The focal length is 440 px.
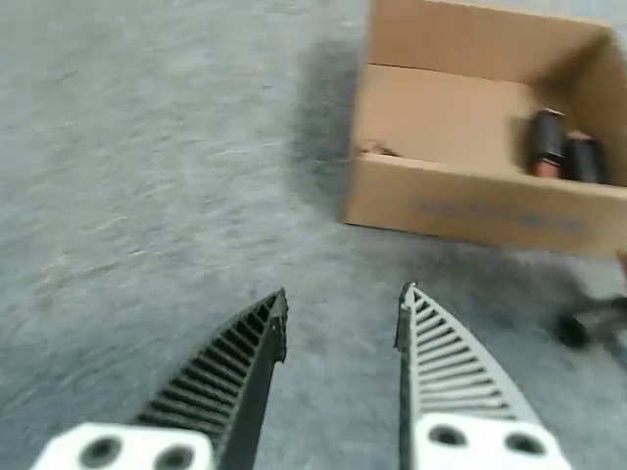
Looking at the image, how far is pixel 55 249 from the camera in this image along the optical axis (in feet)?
0.744

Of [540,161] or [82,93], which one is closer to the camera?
[540,161]

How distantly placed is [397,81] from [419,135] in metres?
0.055

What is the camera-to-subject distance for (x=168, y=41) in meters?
0.332

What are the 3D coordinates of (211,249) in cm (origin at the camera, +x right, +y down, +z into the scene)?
(-5.3, 0.7, 23.1)

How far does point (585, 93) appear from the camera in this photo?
0.961 feet

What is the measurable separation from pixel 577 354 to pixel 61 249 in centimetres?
25.7

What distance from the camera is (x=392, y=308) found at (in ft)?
0.709

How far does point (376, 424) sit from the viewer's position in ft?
0.611

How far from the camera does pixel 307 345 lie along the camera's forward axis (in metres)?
0.204

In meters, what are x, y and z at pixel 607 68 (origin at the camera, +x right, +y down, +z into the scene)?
(0.184, -0.104, 0.275)

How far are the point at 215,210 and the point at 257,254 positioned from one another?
38 mm

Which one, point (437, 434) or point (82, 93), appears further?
point (82, 93)

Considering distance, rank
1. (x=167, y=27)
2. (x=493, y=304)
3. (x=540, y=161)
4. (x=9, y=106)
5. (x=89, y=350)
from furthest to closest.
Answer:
(x=167, y=27) → (x=9, y=106) → (x=540, y=161) → (x=493, y=304) → (x=89, y=350)

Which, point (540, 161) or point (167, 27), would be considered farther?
point (167, 27)

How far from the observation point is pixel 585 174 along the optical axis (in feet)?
0.825

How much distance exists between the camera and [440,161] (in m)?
0.268

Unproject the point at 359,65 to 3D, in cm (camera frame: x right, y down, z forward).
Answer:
(3.4, -12.6, 32.7)

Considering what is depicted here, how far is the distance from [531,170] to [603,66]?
0.087 m

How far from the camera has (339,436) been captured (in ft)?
0.601

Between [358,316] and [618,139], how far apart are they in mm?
184

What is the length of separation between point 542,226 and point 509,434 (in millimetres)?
174

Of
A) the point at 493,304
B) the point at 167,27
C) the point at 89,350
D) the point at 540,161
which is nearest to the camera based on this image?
the point at 89,350
